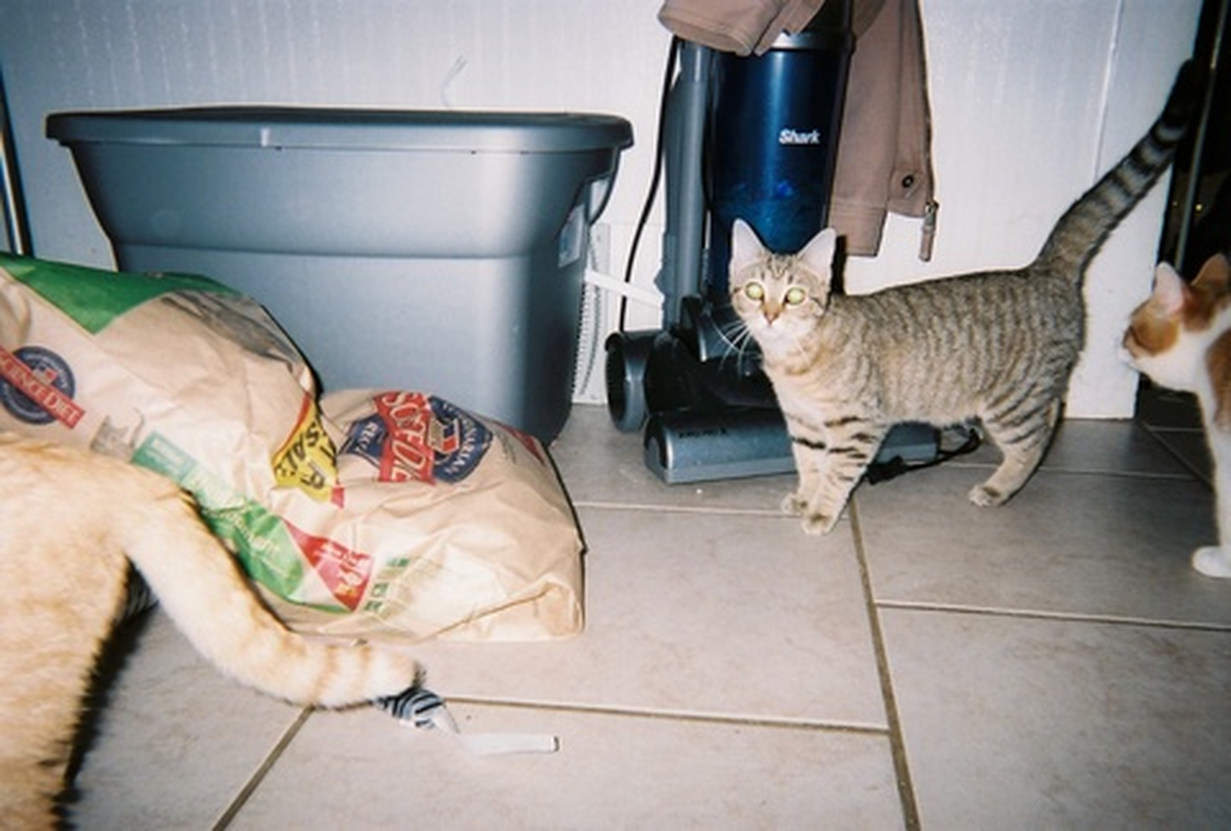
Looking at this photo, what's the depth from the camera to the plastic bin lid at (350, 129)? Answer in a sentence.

In camera coordinates, the plastic bin lid at (350, 129) has a depth of 84.8 cm.

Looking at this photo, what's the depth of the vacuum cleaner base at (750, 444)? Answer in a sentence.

In camera coordinates, the vacuum cleaner base at (750, 444) has a depth of 102.8 cm.

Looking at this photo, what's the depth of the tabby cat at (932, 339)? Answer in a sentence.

In camera coordinates, the tabby cat at (932, 339) has a depth of 101.3 cm.

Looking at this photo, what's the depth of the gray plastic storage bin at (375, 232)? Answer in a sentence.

In camera coordinates, the gray plastic storage bin at (375, 232) has a depth of 88.8 cm.

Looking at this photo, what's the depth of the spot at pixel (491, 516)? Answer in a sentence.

In camera coordinates, the spot at pixel (491, 516) has a depth of 71.8 cm.

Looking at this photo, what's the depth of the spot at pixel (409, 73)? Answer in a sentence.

In camera coordinates, the spot at pixel (409, 73) has a depth of 119.8 cm.

